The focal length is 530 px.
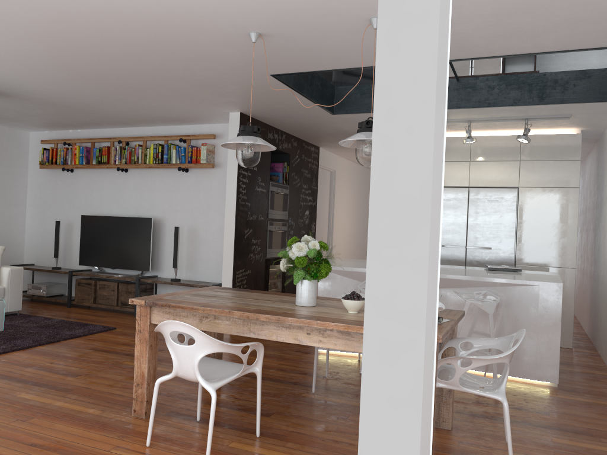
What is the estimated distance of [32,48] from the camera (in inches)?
159

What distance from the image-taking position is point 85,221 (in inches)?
287

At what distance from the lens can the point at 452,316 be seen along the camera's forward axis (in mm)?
3127

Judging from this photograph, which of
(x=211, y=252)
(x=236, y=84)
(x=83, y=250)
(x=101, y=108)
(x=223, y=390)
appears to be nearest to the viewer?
(x=223, y=390)

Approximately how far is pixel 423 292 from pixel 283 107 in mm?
5115

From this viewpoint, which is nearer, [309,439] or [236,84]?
[309,439]

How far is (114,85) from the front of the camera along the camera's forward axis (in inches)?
198

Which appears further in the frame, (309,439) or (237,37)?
(237,37)

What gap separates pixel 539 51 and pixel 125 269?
573 centimetres

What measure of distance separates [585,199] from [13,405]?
7.73 m

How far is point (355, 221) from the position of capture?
10.1m

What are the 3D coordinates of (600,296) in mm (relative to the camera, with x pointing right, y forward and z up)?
(3313, 5871, -771)

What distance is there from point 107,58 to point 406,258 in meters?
4.13

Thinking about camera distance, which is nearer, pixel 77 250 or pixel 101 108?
pixel 101 108

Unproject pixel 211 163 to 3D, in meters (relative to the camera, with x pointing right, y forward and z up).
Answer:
(-1.15, 6.55, 0.79)

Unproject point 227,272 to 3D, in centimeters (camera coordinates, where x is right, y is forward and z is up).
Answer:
(-87, 598, -51)

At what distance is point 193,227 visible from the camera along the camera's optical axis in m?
6.81

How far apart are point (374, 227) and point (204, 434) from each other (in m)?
2.67

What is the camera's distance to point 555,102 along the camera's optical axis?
4.94 m

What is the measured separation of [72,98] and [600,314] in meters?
6.24

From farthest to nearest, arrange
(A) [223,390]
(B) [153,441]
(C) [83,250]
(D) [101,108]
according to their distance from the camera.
(C) [83,250] > (D) [101,108] > (A) [223,390] > (B) [153,441]

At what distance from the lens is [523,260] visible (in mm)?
6154

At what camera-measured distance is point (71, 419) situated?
317 cm
